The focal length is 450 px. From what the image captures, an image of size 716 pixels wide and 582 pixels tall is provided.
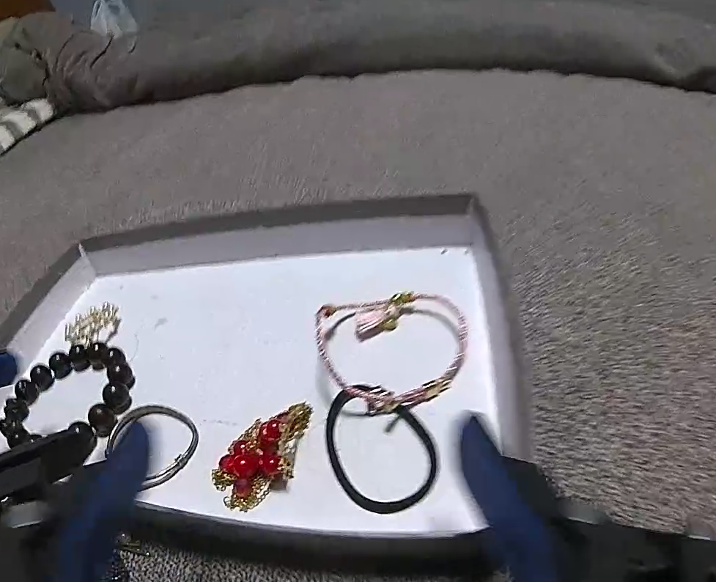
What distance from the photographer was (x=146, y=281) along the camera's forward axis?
0.964ft

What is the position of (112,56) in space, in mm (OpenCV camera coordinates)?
(-516, -523, 783)

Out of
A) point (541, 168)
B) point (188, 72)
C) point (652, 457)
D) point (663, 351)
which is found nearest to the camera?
point (652, 457)

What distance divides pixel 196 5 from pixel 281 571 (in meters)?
2.41

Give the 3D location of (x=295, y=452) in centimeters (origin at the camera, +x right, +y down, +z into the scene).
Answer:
(-2.5, 6.7, 17.7)

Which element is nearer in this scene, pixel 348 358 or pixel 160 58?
pixel 348 358

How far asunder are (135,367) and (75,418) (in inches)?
1.82

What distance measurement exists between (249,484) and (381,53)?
67.3 centimetres

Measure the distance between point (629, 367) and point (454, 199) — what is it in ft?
0.44

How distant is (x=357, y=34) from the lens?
0.65 m

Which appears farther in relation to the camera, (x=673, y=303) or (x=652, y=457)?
(x=673, y=303)

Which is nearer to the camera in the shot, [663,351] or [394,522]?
[394,522]

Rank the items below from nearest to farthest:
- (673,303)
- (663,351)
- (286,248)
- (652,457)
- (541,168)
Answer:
(652,457) < (663,351) < (673,303) < (286,248) < (541,168)

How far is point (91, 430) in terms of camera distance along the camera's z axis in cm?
18.3

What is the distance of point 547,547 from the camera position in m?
0.07

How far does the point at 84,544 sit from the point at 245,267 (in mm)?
237

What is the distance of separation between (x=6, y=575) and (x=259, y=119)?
0.58m

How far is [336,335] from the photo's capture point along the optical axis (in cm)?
22.9

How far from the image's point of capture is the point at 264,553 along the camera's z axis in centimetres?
14.0

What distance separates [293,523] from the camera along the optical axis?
15.2 centimetres

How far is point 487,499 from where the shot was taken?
0.09 m

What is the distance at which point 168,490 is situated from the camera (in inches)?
6.55

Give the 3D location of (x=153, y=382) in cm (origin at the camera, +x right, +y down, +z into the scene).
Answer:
(-10.7, 4.9, 21.7)
